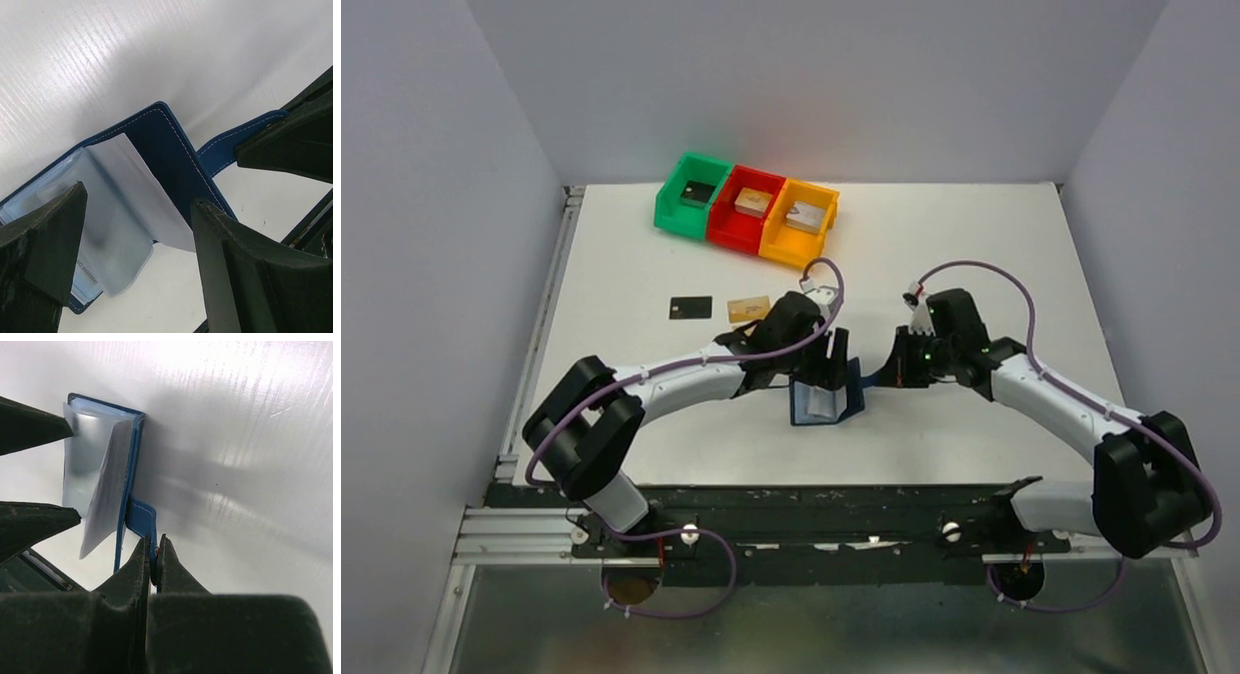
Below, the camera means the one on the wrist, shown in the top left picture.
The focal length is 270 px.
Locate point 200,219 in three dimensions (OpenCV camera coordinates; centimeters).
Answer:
(1.6, 2.4, 12.6)

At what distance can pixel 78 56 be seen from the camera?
18.9 cm

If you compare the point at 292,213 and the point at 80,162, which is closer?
the point at 80,162

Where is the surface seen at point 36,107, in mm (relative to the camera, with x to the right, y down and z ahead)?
(-88, -40, 180)

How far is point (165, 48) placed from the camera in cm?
21.8

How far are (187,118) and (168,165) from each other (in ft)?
0.278

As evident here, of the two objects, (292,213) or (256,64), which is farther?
(292,213)

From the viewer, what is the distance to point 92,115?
0.197 m

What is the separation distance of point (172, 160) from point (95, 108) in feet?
0.257

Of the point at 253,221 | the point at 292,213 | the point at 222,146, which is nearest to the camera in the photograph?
the point at 222,146

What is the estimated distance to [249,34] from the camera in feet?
0.835

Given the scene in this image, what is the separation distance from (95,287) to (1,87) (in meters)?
0.149

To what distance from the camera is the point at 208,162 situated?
6.76 inches

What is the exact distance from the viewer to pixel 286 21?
274mm

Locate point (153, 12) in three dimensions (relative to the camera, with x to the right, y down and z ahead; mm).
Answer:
(-10, -119, 211)

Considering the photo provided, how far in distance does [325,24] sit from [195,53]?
0.553 feet

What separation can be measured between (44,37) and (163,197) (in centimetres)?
13.2

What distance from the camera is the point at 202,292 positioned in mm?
262

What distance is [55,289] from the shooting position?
0.102 m

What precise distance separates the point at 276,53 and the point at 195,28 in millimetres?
92

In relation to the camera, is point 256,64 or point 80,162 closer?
point 80,162

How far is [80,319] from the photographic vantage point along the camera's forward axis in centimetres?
20.9

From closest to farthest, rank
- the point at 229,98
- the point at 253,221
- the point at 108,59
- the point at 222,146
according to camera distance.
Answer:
the point at 222,146, the point at 108,59, the point at 229,98, the point at 253,221
